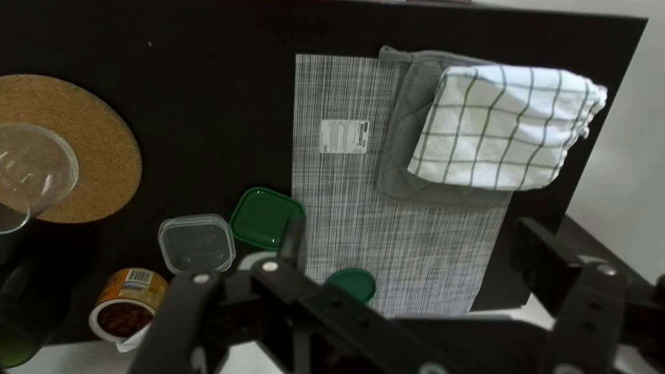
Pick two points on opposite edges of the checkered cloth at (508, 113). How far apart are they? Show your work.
Real size ≈ 16.1 cm
Edges: (499, 189), (515, 66)
Size in pixels = √((515 - 499)² + (189 - 66)²) = 124 px
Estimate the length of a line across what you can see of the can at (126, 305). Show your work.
Real size ≈ 10.5 cm
Edges: (108, 340), (146, 269)
Size in pixels = √((146 - 108)² + (340 - 269)²) = 81 px
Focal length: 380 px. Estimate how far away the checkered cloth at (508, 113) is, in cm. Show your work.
Distance = focal length × real size / size in pixels = 380 × 16.1 / 124 = 49.3 cm
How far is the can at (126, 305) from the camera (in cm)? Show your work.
Distance = focal length × real size / size in pixels = 380 × 10.5 / 81 = 49.3 cm
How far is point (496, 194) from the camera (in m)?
0.554
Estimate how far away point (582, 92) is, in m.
0.459
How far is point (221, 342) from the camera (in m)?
0.112
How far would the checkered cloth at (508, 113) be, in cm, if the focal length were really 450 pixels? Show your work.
Distance = focal length × real size / size in pixels = 450 × 16.1 / 124 = 58.4 cm
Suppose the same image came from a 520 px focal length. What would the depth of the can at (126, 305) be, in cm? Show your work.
Distance = focal length × real size / size in pixels = 520 × 10.5 / 81 = 67.4 cm
